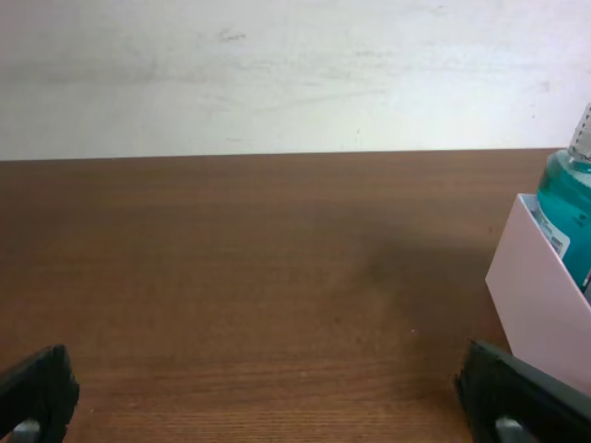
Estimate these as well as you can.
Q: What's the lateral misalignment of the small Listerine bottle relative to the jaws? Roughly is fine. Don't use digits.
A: Right one hundred ninety-nine millimetres
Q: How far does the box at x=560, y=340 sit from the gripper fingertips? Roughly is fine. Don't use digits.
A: Two hundred fifty-three millimetres
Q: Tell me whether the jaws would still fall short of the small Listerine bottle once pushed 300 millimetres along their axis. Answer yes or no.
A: No
